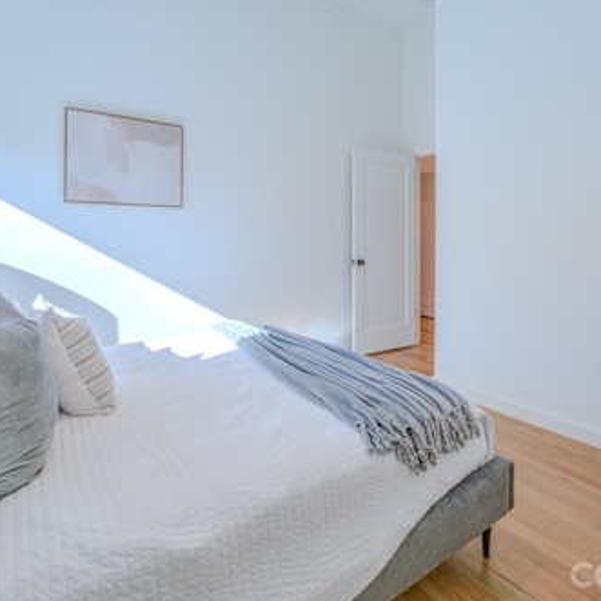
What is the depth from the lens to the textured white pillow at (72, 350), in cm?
150.6
